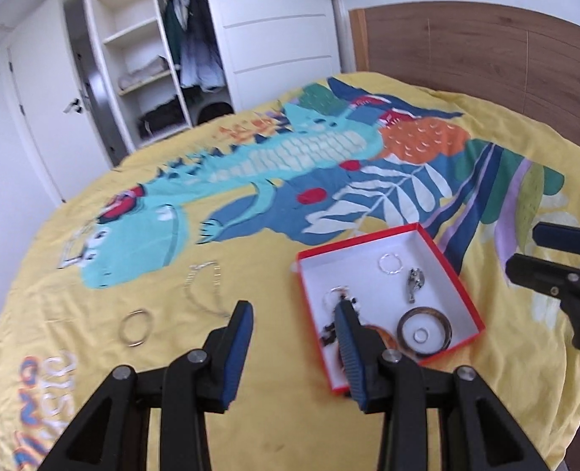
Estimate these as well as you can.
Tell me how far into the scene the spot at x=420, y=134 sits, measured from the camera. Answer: 56.2 cm.
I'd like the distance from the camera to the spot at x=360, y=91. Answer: 83.9 cm.
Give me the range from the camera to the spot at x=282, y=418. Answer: 24.3 cm.
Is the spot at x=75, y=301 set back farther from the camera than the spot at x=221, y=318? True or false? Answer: True.
